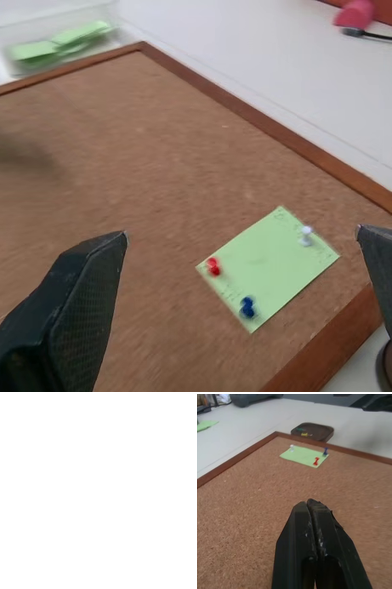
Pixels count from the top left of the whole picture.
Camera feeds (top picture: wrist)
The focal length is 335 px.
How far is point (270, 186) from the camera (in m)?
0.245
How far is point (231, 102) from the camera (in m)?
0.320
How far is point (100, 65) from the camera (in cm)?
38.0
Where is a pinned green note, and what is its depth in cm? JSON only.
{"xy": [270, 263], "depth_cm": 20.1}
